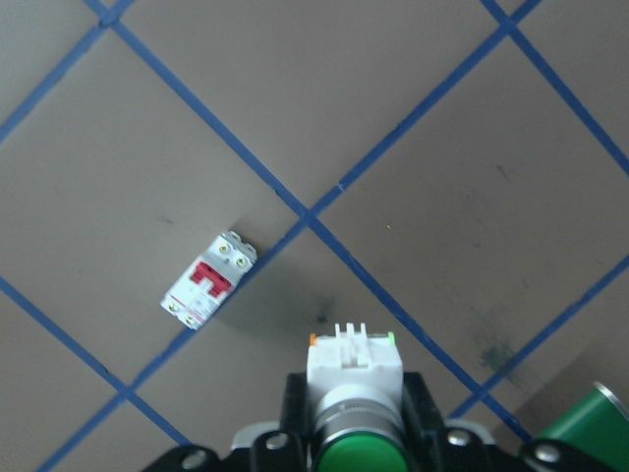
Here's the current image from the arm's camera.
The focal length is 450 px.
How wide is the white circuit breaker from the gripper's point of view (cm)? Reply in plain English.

Best guess: 3.9 centimetres.

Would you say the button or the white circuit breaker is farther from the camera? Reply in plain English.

Looks like the white circuit breaker.

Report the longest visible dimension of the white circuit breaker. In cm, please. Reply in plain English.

Maybe 8.5 centimetres.

